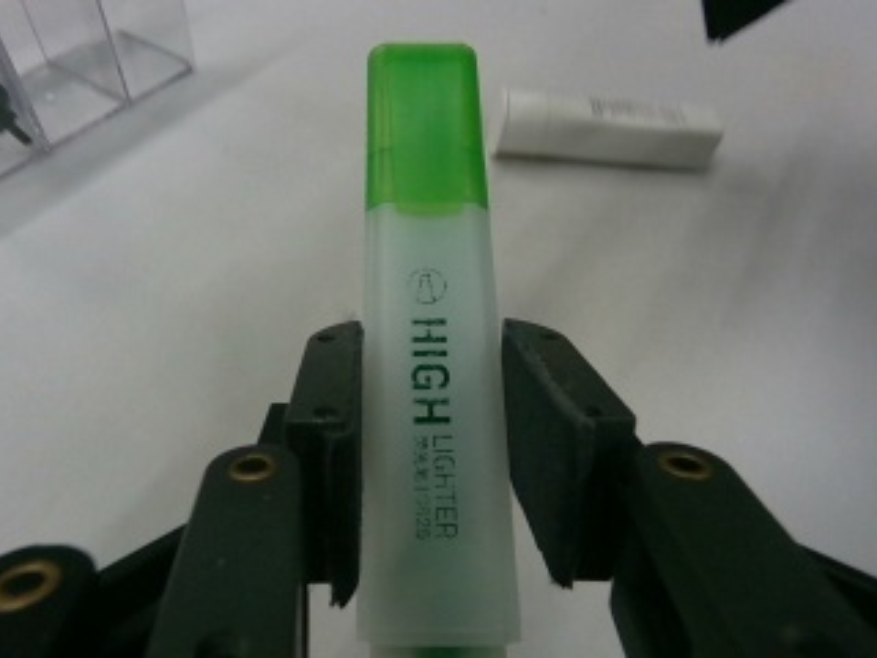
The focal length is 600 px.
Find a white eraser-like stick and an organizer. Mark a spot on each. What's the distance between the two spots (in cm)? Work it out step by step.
White eraser-like stick: pixel (604, 127), depth: about 22.7 cm
Organizer: pixel (9, 94), depth: about 21.3 cm
Offset in the image plane: about 22.0 cm
Depth offset = 22.7 - 21.3 = 1.4 cm
Distance = sqrt(offset in the image plane^2 + depth offset^2) = sqrt(22.0^2 + 1.4^2) = 22.0 cm
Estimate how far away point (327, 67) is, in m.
0.28
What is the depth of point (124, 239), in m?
0.21
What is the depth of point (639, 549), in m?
0.07
